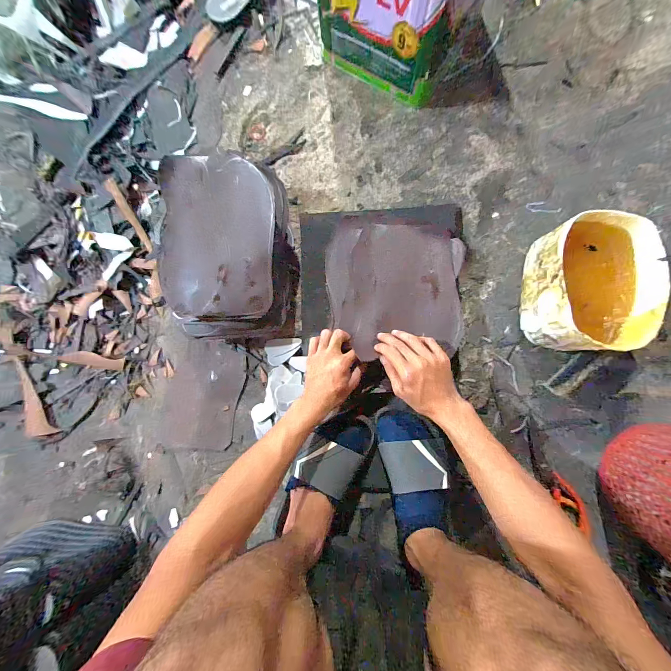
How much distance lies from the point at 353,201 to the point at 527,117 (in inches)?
14.04

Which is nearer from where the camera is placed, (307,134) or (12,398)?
(307,134)

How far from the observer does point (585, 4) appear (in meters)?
0.543

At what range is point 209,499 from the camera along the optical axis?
1.109 feet

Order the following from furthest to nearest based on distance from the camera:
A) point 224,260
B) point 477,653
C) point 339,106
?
1. point 339,106
2. point 224,260
3. point 477,653

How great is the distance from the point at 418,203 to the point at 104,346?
72.6cm

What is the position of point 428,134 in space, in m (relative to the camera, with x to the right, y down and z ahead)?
(0.180, -0.388, 0.553)

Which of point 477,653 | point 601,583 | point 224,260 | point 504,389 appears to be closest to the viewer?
point 477,653

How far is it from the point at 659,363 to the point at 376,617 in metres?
0.604

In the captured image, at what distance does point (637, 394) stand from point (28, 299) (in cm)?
120.9

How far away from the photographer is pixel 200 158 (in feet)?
1.508

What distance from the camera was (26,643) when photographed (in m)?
0.426

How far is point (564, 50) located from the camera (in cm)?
54.1

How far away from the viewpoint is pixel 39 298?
2.072 ft

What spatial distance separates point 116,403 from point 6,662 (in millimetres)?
389

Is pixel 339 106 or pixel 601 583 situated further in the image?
pixel 339 106

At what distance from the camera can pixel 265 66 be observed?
0.577 meters

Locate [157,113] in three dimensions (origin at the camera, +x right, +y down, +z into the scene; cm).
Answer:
(-37.0, -46.0, 59.4)

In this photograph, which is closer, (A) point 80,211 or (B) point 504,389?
(B) point 504,389

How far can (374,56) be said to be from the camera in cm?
49.9

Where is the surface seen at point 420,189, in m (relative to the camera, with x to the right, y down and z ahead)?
(0.164, -0.283, 0.554)

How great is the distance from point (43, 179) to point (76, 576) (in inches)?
30.46

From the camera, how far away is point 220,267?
0.450 metres
